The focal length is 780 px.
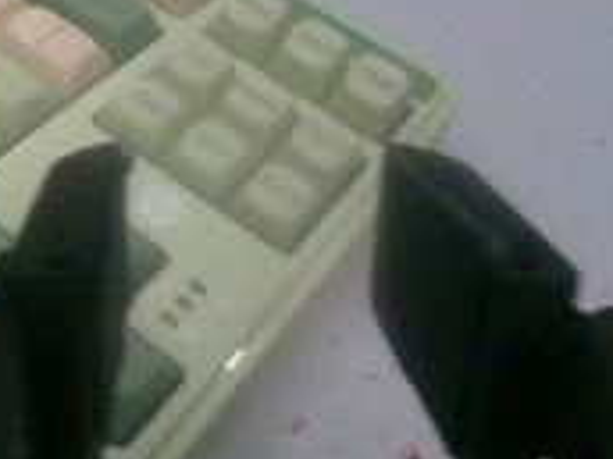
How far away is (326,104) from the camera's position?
8.10 inches

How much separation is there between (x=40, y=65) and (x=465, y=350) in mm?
137

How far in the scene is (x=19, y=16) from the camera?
186 millimetres

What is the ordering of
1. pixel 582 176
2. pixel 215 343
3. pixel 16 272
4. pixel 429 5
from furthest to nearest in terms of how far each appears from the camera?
pixel 429 5 > pixel 582 176 > pixel 215 343 > pixel 16 272

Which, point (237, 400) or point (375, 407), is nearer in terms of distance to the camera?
point (237, 400)

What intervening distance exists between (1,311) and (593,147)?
0.250 m

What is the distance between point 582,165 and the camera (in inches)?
10.89

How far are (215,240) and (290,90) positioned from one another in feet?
0.179

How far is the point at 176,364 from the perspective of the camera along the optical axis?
15.0 cm

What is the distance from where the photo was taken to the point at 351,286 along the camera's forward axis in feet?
0.688

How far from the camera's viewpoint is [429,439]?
0.619 feet

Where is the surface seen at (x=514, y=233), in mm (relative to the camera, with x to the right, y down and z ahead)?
(21, 0, 83)

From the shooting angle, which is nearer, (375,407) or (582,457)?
(582,457)

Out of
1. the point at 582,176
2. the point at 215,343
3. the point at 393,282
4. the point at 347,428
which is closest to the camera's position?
the point at 393,282

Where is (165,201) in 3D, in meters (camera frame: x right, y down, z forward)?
(-0.032, -0.006, 0.173)

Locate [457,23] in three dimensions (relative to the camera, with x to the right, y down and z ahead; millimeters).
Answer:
(58, -81, 310)

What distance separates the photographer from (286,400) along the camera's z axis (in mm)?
182

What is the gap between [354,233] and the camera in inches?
7.29

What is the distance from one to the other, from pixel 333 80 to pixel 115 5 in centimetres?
6.0

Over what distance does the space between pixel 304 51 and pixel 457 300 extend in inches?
5.13

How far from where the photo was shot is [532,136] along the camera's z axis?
27.7cm
